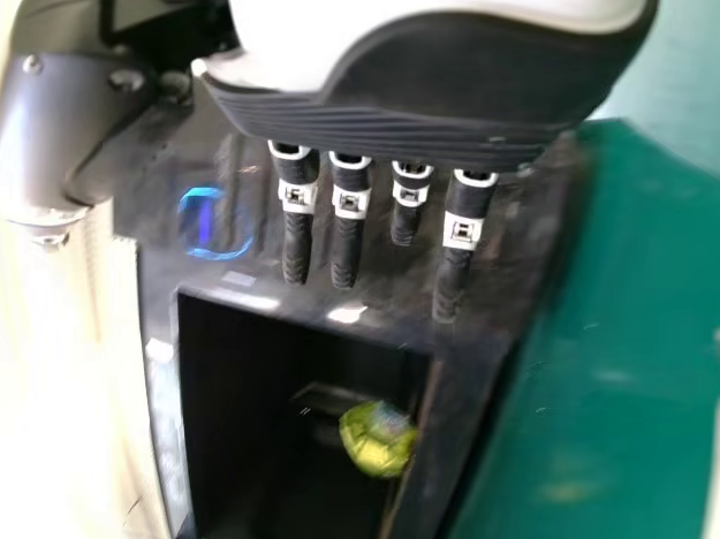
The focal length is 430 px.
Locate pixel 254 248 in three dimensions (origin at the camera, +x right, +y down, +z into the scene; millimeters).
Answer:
(-52, -10, 208)

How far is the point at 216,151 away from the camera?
0.193 metres

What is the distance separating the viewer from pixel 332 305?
0.213 metres

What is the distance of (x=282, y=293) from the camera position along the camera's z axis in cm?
21.5

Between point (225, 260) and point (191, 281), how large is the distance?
0.088ft

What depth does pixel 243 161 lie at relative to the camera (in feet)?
0.631

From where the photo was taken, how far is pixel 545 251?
18.1 centimetres

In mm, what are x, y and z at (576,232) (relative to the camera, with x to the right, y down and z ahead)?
(99, -17, 181)

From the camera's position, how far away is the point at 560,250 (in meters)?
0.183

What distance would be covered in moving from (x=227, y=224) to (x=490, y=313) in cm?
13.5

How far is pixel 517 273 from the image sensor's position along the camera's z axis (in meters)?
0.186

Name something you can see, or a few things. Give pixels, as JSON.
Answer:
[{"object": "packet", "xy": [378, 439]}]

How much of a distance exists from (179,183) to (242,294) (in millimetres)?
65

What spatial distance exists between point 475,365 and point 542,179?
0.323 feet

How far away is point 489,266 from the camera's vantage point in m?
0.189
